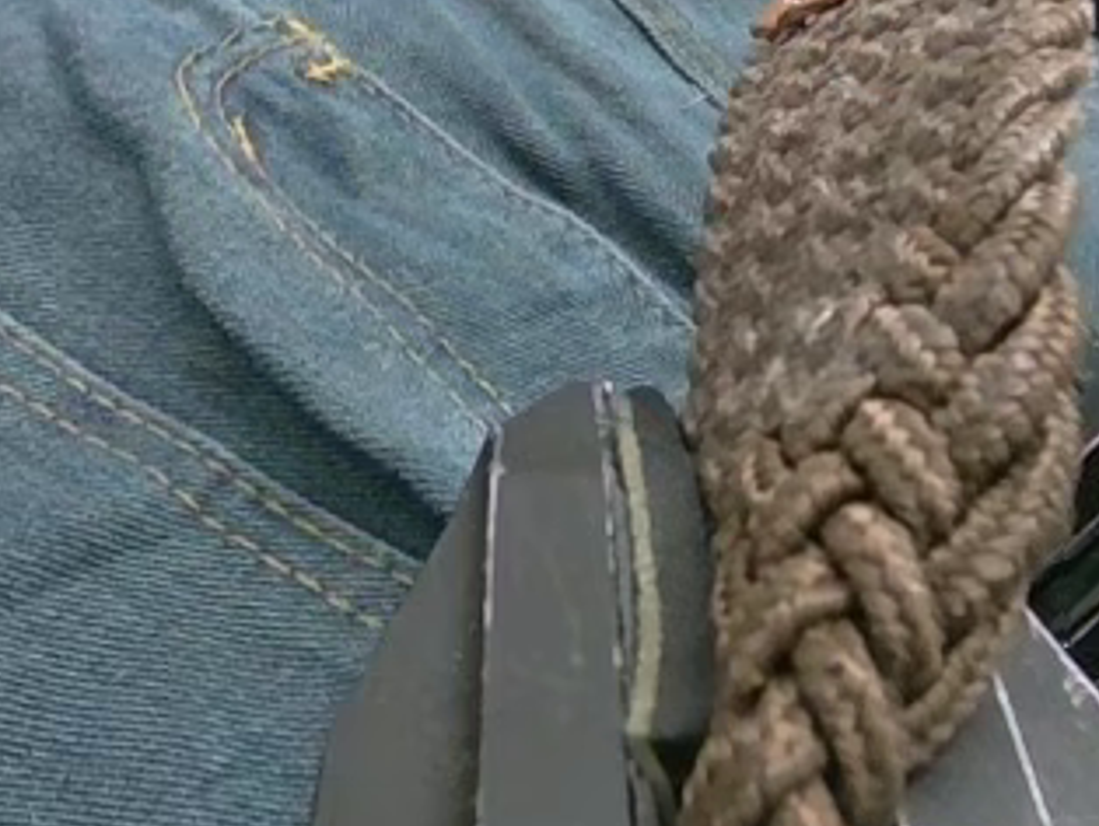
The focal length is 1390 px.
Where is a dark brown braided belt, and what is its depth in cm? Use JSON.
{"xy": [883, 439], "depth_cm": 6.1}
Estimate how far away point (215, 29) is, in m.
0.254
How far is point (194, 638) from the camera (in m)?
0.168
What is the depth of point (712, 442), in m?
0.073
